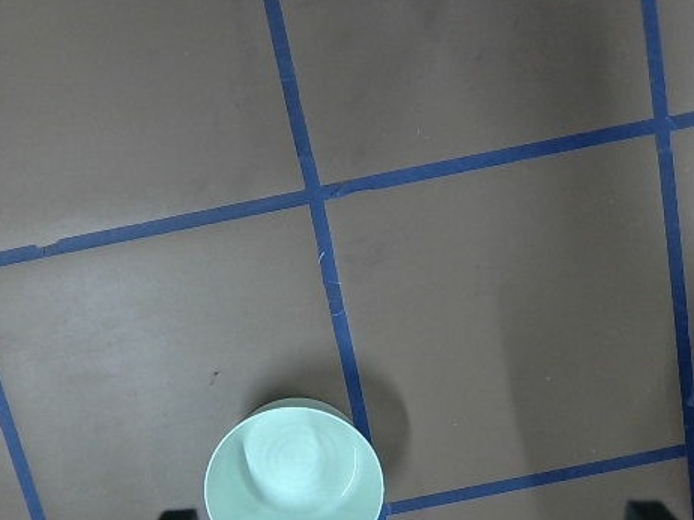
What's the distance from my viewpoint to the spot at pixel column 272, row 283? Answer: 48.1cm
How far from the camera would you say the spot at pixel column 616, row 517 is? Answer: 52.1cm
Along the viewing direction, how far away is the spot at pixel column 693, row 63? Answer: 45.8cm
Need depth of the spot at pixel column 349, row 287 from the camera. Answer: 48.3cm
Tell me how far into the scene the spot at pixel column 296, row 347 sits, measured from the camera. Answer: 49.1cm
